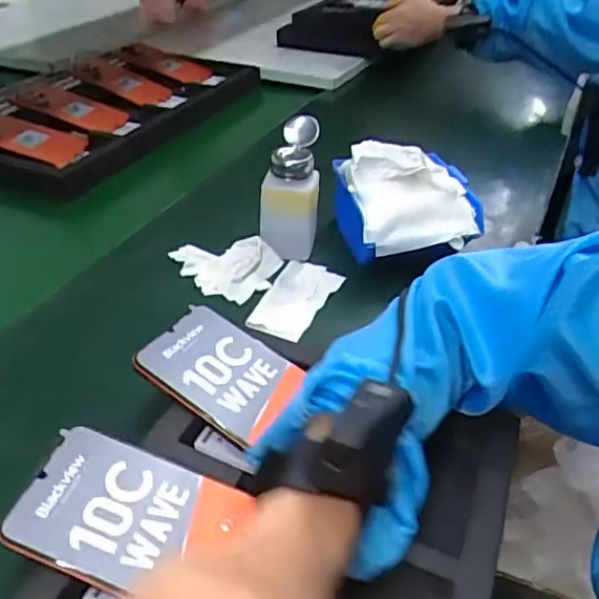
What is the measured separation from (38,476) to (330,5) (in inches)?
35.30

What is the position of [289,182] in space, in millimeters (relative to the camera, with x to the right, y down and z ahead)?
(-10, -107, 543)

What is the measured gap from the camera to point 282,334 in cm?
49.8

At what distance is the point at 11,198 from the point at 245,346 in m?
0.460

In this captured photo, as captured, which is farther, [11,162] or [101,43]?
[101,43]

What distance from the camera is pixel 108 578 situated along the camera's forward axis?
1.008ft

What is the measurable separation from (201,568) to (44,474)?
14.4 cm

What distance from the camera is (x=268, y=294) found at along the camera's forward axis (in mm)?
538

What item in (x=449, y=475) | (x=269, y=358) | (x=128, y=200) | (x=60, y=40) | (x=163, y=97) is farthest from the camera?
(x=60, y=40)

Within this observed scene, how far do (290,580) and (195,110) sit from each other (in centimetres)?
75.1

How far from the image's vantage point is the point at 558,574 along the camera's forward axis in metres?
0.729

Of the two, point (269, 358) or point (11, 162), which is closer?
point (269, 358)

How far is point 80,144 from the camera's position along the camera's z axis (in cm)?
76.7

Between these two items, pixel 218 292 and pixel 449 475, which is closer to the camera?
pixel 449 475

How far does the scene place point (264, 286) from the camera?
1.822 ft

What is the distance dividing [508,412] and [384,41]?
0.681 m

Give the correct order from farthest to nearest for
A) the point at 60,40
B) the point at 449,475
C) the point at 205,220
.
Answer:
the point at 60,40 > the point at 205,220 > the point at 449,475

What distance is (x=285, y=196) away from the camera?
54.7cm

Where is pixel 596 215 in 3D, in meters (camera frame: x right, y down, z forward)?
(0.478, -0.135, 0.968)

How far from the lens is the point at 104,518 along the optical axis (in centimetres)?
32.5

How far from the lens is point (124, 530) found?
1.059ft

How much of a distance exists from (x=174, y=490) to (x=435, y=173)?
1.266 feet

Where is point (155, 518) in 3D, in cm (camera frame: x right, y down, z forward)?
(-8.0, 12.1, 33.0)
